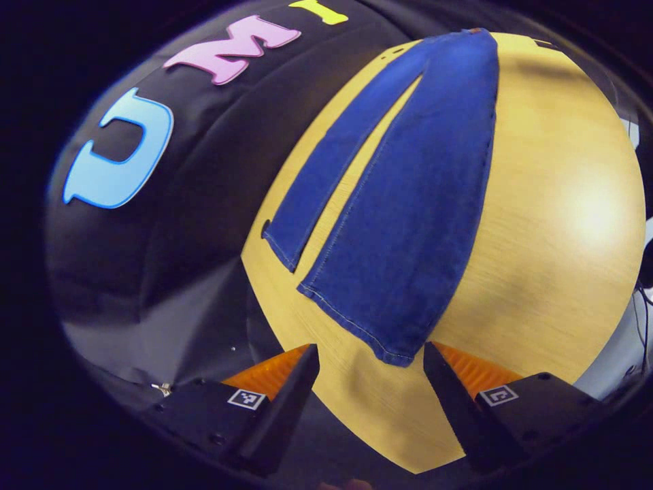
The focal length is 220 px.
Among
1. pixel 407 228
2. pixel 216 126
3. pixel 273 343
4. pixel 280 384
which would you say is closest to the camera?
pixel 280 384

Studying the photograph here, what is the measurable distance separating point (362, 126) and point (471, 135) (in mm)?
241

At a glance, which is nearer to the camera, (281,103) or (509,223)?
(509,223)

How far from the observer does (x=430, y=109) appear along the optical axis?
231 millimetres

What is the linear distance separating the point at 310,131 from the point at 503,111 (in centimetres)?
55.4

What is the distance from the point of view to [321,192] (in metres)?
0.378

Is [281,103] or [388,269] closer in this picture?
[388,269]

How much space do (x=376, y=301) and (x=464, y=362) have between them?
12.3 centimetres

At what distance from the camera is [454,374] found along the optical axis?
80 millimetres

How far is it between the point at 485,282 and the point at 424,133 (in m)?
0.224

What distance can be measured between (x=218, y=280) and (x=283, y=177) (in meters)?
0.395

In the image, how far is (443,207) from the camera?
181mm

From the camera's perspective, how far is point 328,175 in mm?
382

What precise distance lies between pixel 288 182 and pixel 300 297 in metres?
0.355

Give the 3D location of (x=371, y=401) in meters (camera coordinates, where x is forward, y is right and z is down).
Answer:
(0.169, 0.037, 0.187)

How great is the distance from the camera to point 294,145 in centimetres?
62.0

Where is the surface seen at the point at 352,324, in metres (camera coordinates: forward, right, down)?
(0.223, 0.026, 0.099)

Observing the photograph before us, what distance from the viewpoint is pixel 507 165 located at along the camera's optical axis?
0.448 feet

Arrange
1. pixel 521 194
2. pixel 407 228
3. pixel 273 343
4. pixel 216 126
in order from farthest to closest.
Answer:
1. pixel 273 343
2. pixel 216 126
3. pixel 407 228
4. pixel 521 194

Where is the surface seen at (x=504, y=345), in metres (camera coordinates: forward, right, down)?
(0.103, 0.125, 0.085)

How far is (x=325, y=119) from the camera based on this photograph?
21.25 inches

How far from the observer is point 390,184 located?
9.73 inches

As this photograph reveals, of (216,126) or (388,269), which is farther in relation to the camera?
(216,126)
